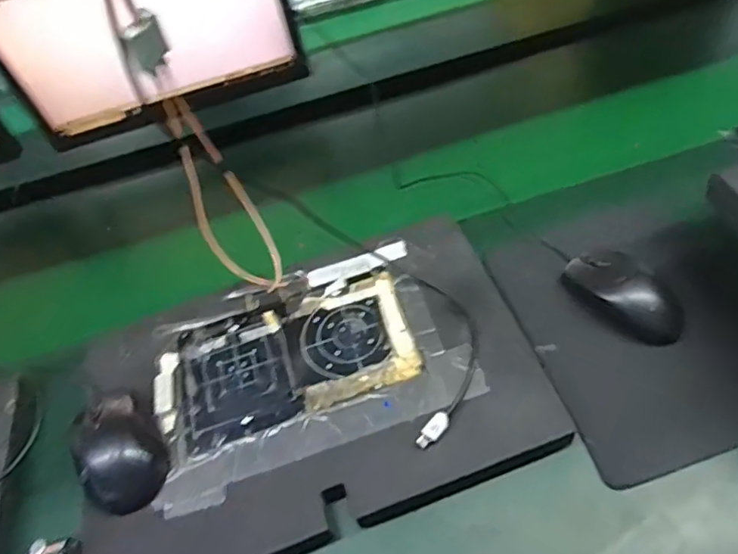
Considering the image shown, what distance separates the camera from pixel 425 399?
481mm

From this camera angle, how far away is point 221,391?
0.515 m

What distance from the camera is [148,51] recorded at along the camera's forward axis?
447mm

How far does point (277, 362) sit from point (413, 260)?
0.541 feet

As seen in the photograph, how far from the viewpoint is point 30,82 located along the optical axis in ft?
2.215

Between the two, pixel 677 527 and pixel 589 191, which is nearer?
pixel 677 527

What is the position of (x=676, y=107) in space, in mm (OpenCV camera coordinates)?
(384, -212, 694)

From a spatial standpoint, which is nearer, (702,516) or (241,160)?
(702,516)

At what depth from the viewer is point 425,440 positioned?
1.495 ft

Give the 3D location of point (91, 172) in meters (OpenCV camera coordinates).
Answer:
(-0.380, -0.144, 0.798)

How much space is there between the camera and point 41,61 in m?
0.667

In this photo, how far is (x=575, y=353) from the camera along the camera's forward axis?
0.521 m

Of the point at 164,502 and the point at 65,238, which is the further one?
the point at 65,238

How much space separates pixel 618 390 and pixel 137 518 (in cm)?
40.3

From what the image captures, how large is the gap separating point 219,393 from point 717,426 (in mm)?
414

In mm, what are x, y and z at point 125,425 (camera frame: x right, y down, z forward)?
(-200, 122, 487)

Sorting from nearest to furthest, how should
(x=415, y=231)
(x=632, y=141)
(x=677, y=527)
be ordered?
(x=677, y=527) → (x=415, y=231) → (x=632, y=141)

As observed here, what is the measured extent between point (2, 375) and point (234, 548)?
28.4 centimetres

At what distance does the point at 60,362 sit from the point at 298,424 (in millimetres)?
242

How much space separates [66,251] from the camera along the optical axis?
0.819m

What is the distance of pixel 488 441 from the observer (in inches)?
17.90

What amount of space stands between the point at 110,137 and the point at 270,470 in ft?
1.746

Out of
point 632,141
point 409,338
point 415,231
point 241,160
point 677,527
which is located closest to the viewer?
point 677,527
